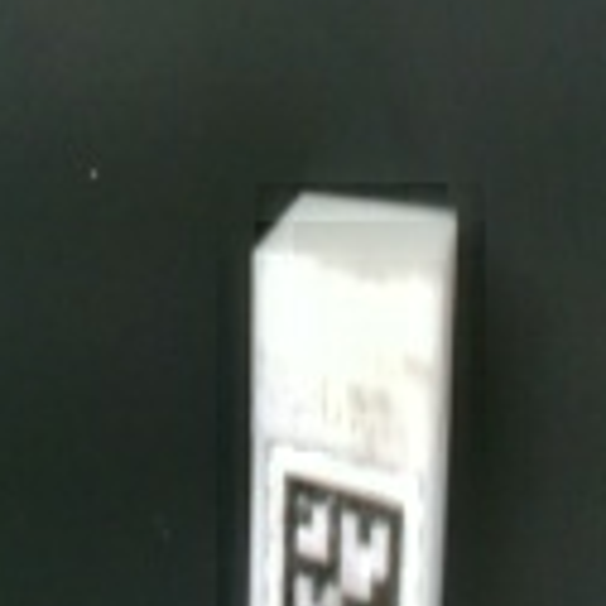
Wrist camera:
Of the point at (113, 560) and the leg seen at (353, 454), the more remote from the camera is the point at (113, 560).
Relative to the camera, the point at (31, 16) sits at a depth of 16.0 cm.
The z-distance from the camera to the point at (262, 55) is 14.8 cm.
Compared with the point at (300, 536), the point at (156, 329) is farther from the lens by 3.5 cm.
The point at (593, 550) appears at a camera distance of 14.5 cm.
